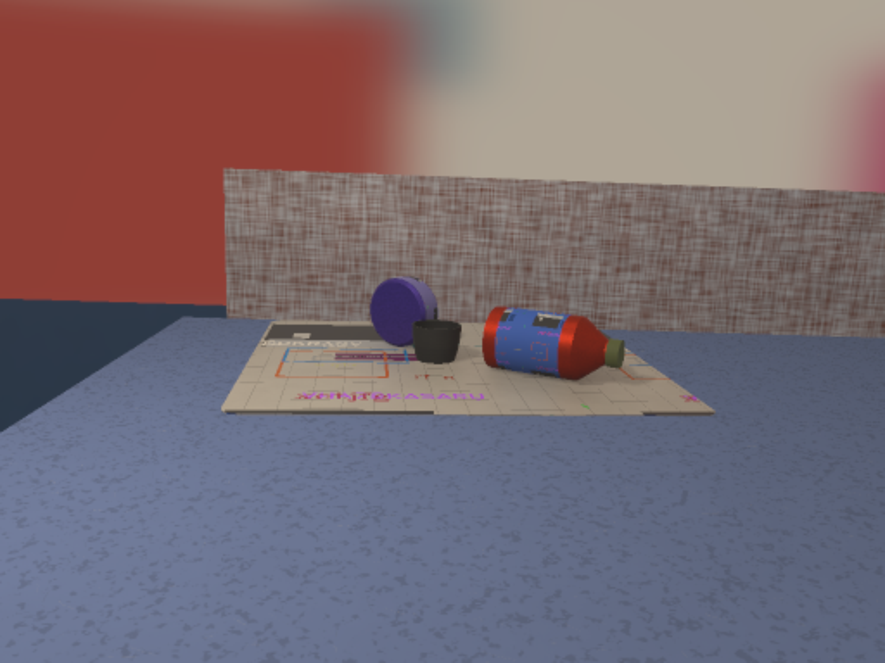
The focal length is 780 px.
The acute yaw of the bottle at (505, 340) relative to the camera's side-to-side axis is 27 deg.
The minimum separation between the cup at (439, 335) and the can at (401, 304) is 0.3 in.
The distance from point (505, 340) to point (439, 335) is 3.2 in.
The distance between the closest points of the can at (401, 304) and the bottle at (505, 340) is 3.8 in.
